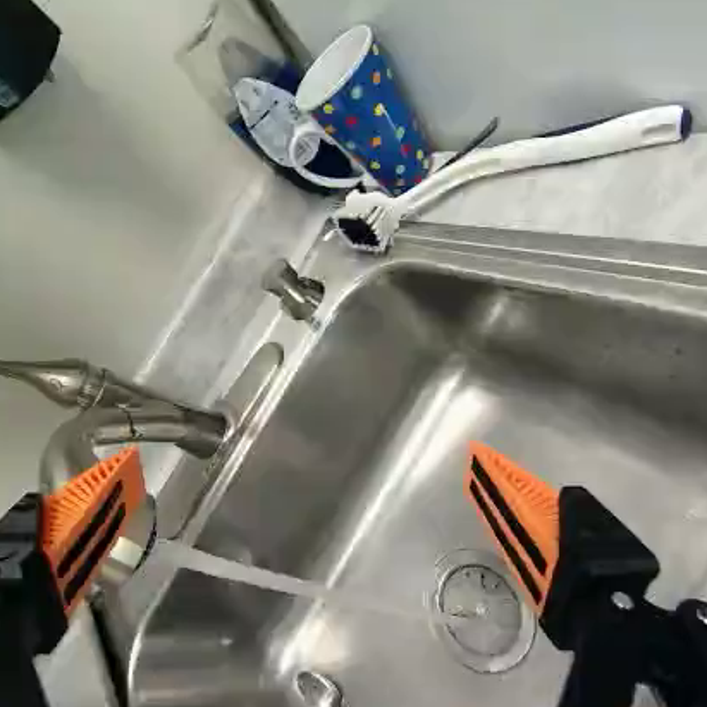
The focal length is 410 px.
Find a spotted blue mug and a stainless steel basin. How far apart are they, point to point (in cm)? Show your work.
Spotted blue mug: pixel (355, 102), depth ≈ 35.8 cm
Stainless steel basin: pixel (656, 377), depth ≈ 31.7 cm
Difference across the image ≈ 33.2 cm
Depth difference = 35.8 - 31.7 = 4.1 cm
Distance = √(difference across the image² + depth difference²) = √(33.2² + 4.1²) = 33.5 cm
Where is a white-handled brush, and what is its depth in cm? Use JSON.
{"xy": [370, 215], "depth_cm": 40.1}
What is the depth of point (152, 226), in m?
0.462
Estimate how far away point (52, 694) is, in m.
0.468
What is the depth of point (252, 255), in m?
0.514
